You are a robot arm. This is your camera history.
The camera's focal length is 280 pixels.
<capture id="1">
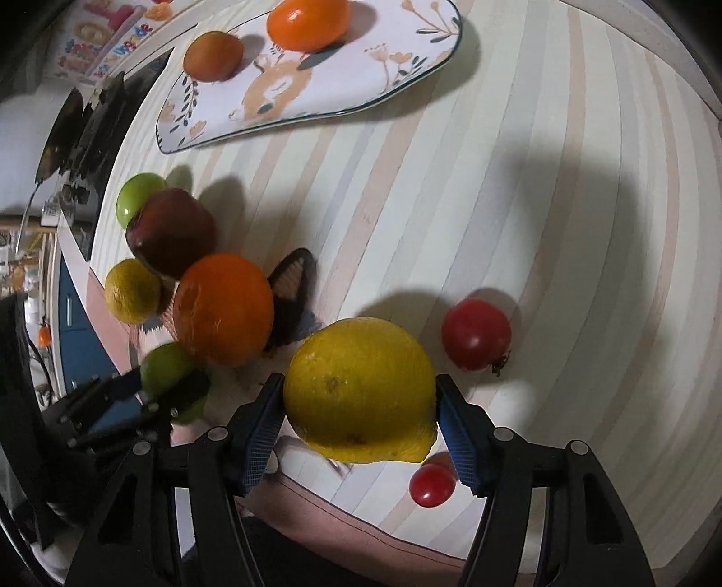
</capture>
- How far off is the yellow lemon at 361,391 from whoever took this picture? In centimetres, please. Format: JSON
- {"value_cm": 7.9}
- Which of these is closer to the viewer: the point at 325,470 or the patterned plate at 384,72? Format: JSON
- {"value": "patterned plate at 384,72"}
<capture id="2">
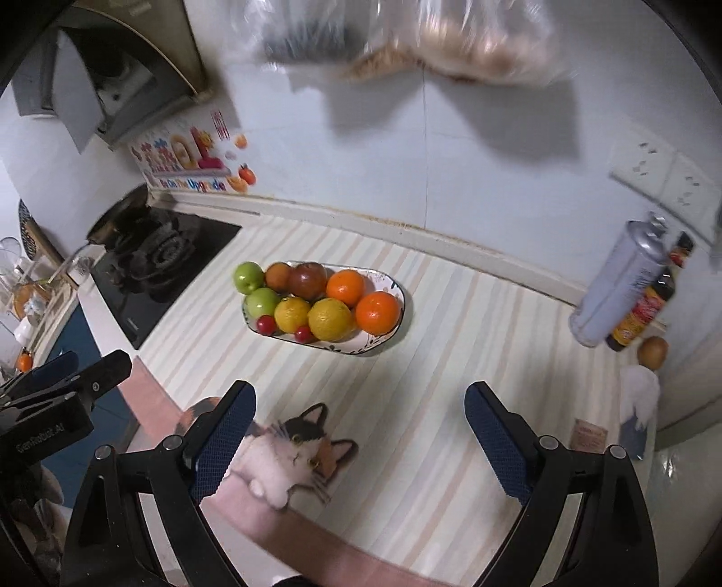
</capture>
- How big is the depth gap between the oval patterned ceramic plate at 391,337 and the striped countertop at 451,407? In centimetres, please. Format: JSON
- {"value_cm": 7.2}
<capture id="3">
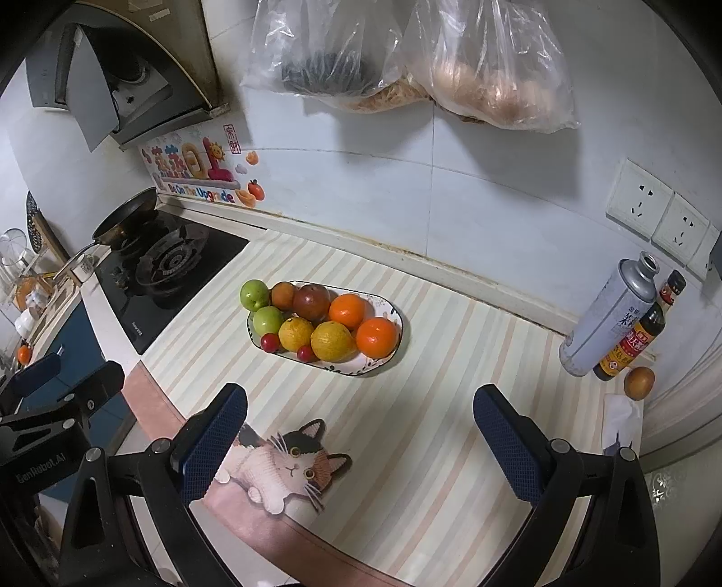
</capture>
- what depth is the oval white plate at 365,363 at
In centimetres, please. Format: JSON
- {"value_cm": 41.2}
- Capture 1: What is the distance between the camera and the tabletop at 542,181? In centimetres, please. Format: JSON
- {"value_cm": 10.7}
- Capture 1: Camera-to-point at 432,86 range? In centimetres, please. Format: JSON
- {"value_cm": 12.0}
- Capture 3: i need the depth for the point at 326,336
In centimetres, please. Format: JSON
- {"value_cm": 38.5}
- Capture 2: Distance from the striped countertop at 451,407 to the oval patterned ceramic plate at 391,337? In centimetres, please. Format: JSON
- {"value_cm": 13.3}
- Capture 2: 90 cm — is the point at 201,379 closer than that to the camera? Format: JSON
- {"value": true}
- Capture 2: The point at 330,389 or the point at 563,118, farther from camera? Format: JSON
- {"value": "point at 330,389"}
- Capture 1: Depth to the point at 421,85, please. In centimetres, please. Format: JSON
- {"value_cm": 12.2}
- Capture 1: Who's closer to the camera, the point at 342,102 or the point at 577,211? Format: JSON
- {"value": "point at 577,211"}
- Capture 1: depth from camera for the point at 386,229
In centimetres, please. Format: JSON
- {"value_cm": 13.5}
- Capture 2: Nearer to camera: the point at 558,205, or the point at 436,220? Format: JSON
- {"value": "point at 558,205"}
